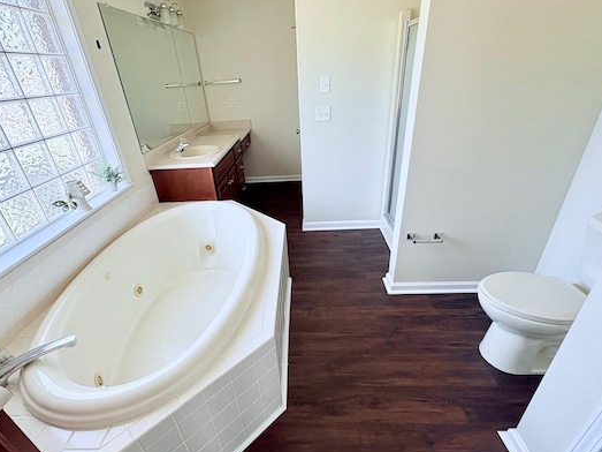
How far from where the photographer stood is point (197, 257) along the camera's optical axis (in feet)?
6.87

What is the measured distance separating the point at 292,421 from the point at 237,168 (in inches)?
95.5

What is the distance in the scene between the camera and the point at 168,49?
2.68m

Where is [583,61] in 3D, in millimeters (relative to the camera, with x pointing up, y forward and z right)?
(717, 1374, 1228)

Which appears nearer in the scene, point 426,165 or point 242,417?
point 242,417

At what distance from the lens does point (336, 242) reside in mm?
2627

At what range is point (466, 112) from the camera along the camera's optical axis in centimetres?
150

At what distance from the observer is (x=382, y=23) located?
2076 millimetres

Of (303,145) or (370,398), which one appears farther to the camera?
(303,145)

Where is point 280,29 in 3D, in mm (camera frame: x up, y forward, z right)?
(2122, 3247, -233)

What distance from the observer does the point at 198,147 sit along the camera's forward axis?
280 centimetres

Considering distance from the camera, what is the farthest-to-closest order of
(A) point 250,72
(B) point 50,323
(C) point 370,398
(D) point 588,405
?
1. (A) point 250,72
2. (C) point 370,398
3. (B) point 50,323
4. (D) point 588,405

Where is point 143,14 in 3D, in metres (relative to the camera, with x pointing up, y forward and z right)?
(1.63, 2.27, -1.22)

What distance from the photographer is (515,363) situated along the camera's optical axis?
1.48 m

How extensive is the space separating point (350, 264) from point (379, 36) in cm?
163

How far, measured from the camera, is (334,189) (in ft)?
8.68

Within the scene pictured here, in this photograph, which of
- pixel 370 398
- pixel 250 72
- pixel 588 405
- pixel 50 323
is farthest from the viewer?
pixel 250 72

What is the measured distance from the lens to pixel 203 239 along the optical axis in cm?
211

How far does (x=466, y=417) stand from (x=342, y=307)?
812 mm

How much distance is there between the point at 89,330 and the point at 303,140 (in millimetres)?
1883

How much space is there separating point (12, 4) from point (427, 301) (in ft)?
8.85

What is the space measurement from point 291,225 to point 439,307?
1.50 m

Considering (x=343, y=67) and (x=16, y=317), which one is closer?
(x=16, y=317)
